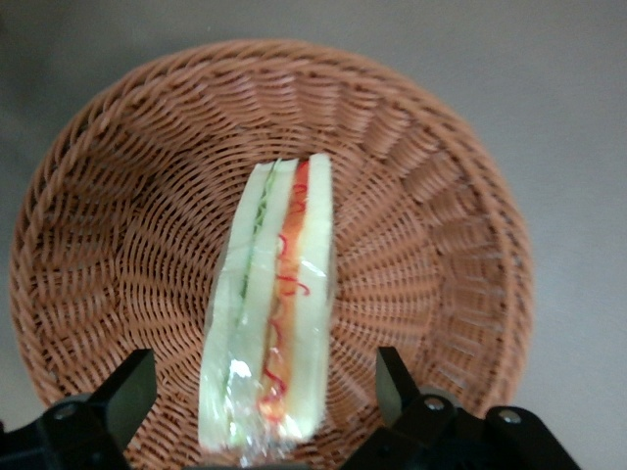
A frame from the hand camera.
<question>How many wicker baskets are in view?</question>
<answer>One basket</answer>
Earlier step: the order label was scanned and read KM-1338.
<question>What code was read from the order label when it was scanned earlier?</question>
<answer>The order label read KM-1338.</answer>
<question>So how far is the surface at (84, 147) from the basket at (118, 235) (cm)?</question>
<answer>about 7.0 cm</answer>
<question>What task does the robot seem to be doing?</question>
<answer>Picking or placing a sandwich</answer>
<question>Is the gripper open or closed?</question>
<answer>The gripper is open.</answer>
